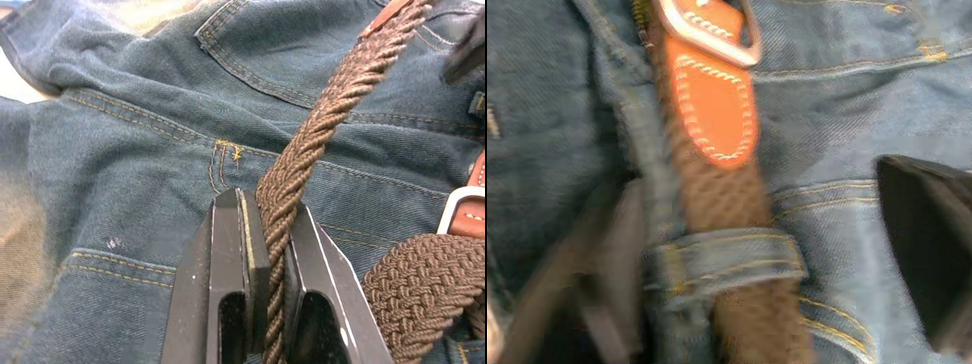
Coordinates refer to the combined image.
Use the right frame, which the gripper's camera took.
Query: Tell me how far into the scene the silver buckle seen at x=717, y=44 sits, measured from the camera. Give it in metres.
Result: ~0.100 metres
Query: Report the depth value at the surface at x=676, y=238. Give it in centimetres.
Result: ~8.9 centimetres
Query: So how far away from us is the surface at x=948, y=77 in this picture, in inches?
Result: ~6.8 inches
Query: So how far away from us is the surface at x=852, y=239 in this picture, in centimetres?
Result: ~12.2 centimetres
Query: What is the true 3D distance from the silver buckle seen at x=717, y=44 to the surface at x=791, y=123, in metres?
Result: ~0.042 metres
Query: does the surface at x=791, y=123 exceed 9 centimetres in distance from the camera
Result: yes
